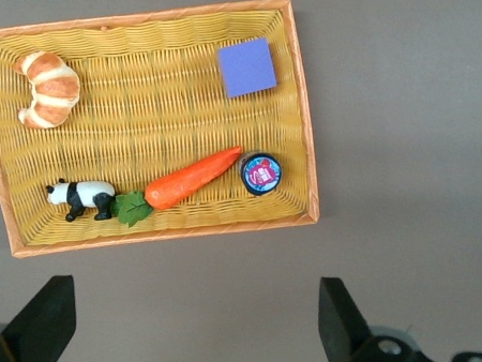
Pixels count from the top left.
Input: I want to touch the basket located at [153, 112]. How should I move, in my own frame?
(1) 3.4 inches left; 2.8 inches down; 16.2 inches forward
(2) 3.4 inches right; 2.8 inches down; 16.2 inches forward
(3) 3.4 inches left; 2.8 inches up; 16.2 inches forward
(4) 3.4 inches right; 2.8 inches up; 16.2 inches forward
Output: (3)
